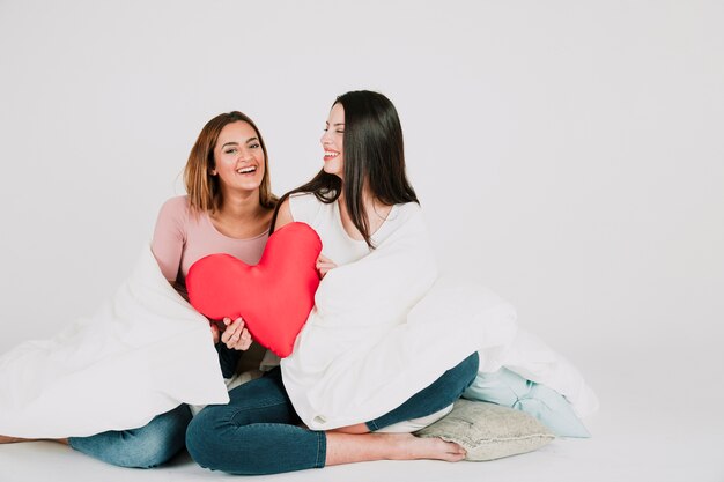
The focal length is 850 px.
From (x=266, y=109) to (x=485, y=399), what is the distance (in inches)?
88.4

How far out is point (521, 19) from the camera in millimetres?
4793

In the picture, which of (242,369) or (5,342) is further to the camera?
(5,342)

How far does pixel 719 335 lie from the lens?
4.20m

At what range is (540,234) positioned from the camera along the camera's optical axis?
465 centimetres

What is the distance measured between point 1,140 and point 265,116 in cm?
140

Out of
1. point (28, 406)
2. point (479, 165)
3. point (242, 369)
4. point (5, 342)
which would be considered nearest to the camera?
point (28, 406)

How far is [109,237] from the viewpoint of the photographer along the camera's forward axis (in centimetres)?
439

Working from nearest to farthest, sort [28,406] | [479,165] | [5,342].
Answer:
[28,406] → [5,342] → [479,165]

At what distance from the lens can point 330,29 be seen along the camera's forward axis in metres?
4.68

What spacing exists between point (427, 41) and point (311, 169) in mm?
1023

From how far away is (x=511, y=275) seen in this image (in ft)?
14.9

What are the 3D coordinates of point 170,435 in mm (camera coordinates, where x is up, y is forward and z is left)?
(-608, 2646, 599)

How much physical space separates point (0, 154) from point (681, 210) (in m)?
3.73

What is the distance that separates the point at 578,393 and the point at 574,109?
7.39ft

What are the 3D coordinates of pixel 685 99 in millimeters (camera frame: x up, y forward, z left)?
(801, 4797, -1834)

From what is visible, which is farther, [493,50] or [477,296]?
[493,50]

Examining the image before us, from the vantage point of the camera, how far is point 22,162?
449 cm

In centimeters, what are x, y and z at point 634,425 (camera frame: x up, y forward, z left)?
(-67, 307, -99)

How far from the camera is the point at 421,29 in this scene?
482 cm

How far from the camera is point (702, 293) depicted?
4.50 m

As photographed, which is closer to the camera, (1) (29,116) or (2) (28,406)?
(2) (28,406)

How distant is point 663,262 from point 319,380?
2.72 metres
